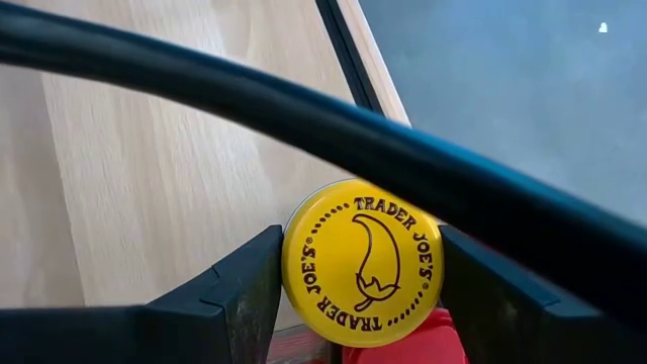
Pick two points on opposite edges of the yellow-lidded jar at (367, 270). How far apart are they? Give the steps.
Real size: about 4.4 cm
Endpoints: (287, 229), (434, 306)
Size in pixels = sqrt((434 - 287)^2 + (306 - 229)^2) = 166 px
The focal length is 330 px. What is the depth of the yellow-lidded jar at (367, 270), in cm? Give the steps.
Distance = focal length * real size / size in pixels = 330 * 4.4 / 166 = 8.7 cm
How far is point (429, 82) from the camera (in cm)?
107.6
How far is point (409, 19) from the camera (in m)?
1.120
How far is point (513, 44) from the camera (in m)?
1.110
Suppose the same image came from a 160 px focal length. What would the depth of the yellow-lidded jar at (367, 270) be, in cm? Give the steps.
Distance = focal length * real size / size in pixels = 160 * 4.4 / 166 = 4.2 cm
